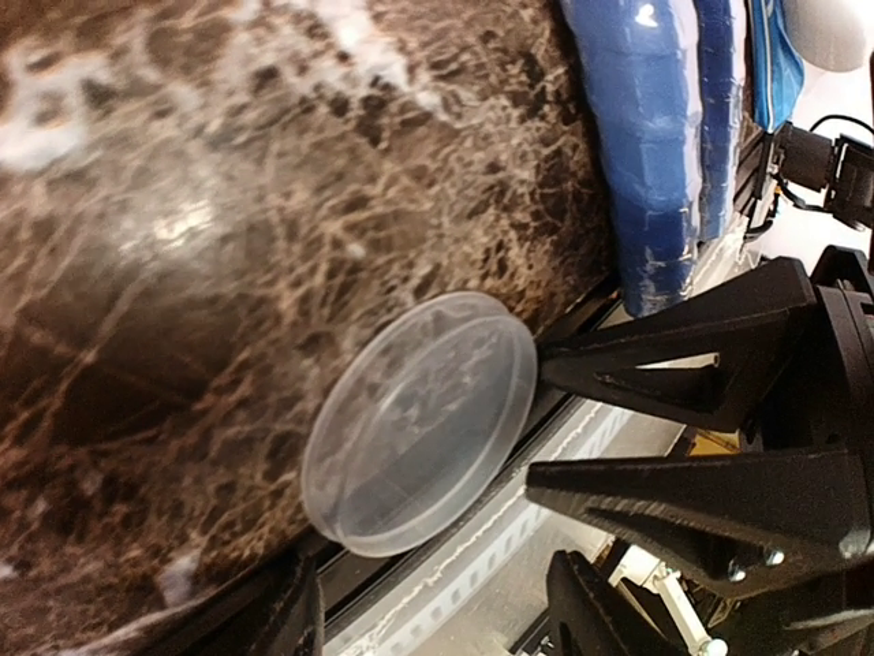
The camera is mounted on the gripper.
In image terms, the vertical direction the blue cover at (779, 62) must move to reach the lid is down.
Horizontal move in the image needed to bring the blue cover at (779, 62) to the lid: left.
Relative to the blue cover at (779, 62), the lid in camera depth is closer.
